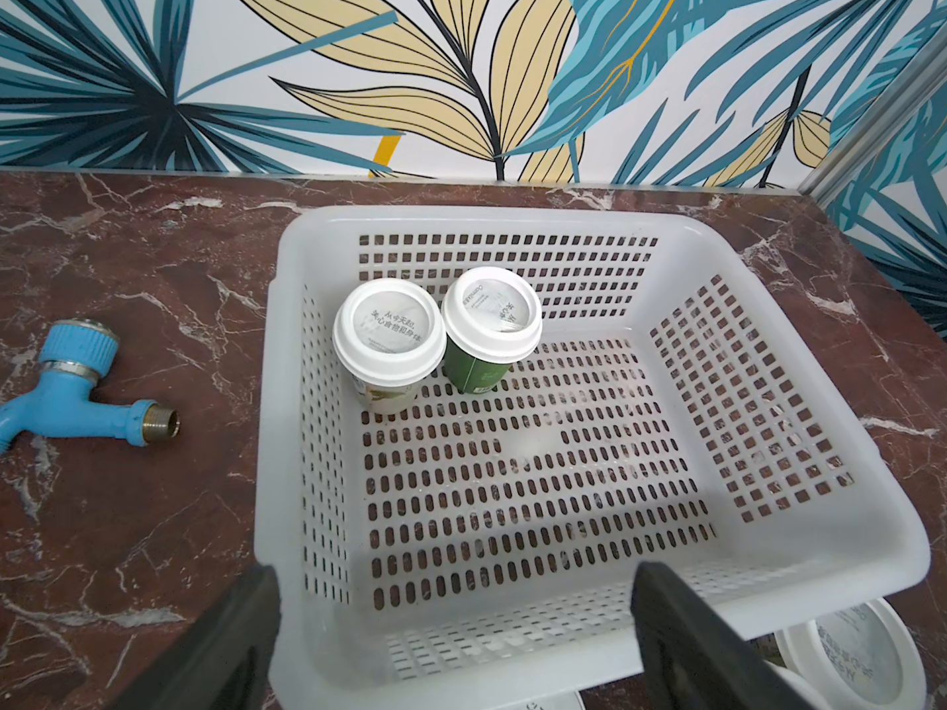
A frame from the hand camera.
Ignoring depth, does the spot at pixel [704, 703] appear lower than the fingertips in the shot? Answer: Yes.
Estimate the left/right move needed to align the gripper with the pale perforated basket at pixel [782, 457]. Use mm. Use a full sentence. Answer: I need to move sideways to line up with the pale perforated basket, and the move is 228 millimeters right.
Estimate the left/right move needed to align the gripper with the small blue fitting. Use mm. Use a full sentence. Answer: I need to move sideways to line up with the small blue fitting, and the move is 245 millimeters left.
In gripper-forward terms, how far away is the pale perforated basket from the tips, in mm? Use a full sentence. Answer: In the pointing direction, the distance still to close between the jaws and the pale perforated basket is 176 millimeters.
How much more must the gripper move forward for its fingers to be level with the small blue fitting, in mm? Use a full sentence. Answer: In the gripper's forward direction, the gap from the tips to the small blue fitting measures 168 millimeters.
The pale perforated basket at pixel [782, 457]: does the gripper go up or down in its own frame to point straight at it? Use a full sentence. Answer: To aim directly at the pale perforated basket at pixel [782, 457], the end effector must shift, in its own frame, down.
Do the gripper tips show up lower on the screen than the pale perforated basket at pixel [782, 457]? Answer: Yes.
